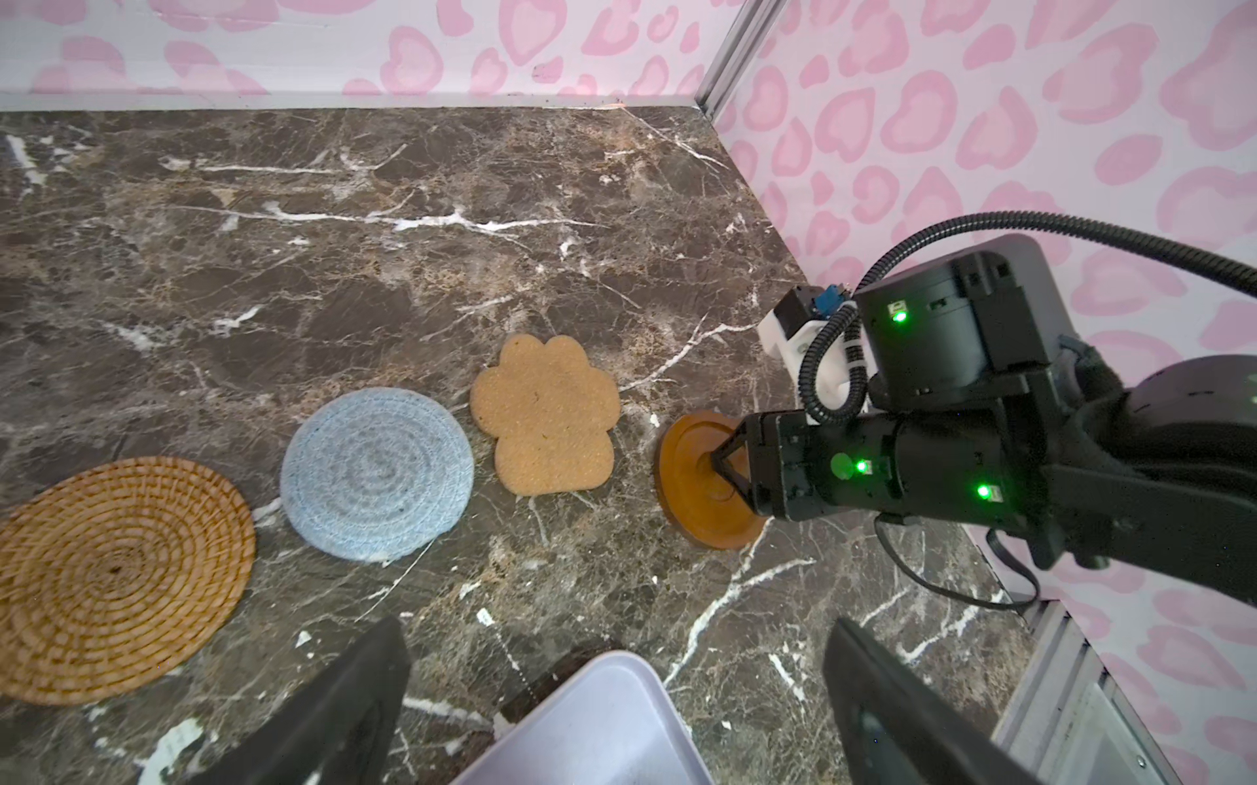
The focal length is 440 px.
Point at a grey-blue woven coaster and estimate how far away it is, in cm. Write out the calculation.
Location: (377, 473)
Endpoints: (331, 402), (419, 547)
Size in the image = √((419 − 331)² + (547 − 402)²) = 170 px
Physical size ≈ 10.4 cm
Depth = focal length × physical size / size in the image = 440 × 10.4 / 170 = 26.9 cm
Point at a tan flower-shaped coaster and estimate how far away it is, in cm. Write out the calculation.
Location: (548, 415)
Endpoints: (536, 338), (556, 492)
Size in the image = √((556 − 536)² + (492 − 338)²) = 155 px
Physical size ≈ 11.6 cm
Depth = focal length × physical size / size in the image = 440 × 11.6 / 155 = 32.9 cm
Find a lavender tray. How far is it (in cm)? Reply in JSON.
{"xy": [599, 713], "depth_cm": 27.5}
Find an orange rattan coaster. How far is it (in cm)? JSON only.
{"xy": [116, 579], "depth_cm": 21.7}
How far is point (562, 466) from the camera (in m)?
0.323
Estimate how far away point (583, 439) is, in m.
0.337
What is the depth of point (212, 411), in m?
0.262
